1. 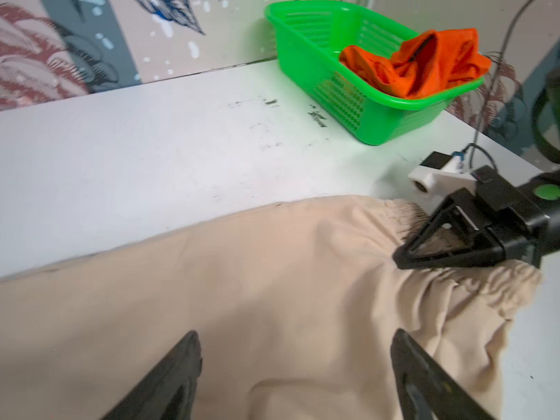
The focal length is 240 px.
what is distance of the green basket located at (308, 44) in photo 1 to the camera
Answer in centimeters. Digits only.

36.7

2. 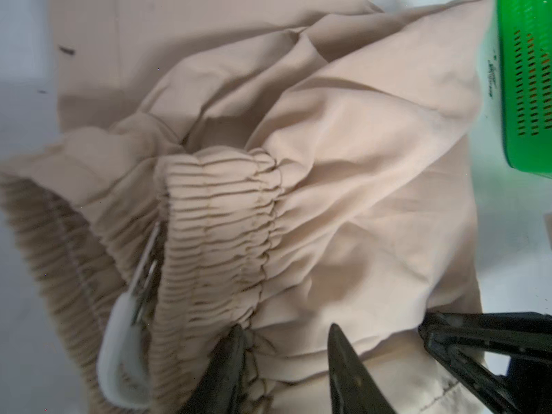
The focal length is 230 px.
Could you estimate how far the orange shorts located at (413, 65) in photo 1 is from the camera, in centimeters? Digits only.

31.5

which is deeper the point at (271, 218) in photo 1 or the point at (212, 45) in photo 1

point at (212, 45) in photo 1

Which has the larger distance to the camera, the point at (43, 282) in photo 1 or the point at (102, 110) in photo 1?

point at (102, 110) in photo 1

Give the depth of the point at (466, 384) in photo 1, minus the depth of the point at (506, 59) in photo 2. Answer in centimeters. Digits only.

-12.3

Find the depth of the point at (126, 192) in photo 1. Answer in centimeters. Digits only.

29.5

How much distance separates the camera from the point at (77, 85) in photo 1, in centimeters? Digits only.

42.1

